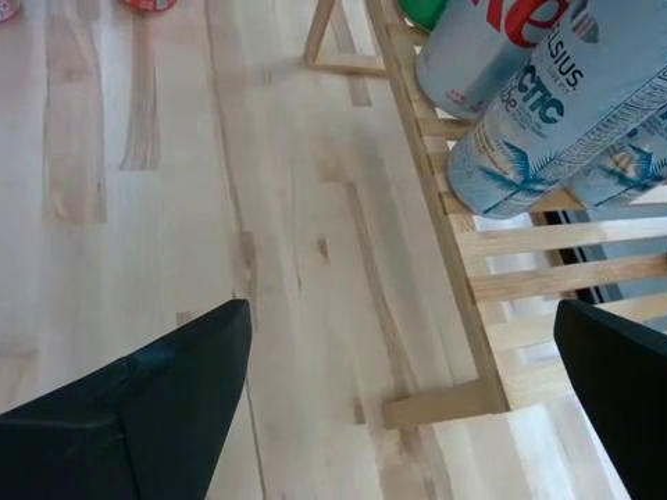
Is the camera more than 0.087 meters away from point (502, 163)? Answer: Yep
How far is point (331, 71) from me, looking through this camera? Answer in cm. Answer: 49.8 centimeters
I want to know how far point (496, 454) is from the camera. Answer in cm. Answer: 37.7 centimeters
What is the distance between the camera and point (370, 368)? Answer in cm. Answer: 37.7 centimeters
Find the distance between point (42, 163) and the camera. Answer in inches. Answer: 14.6 inches
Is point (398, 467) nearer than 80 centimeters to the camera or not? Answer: Yep
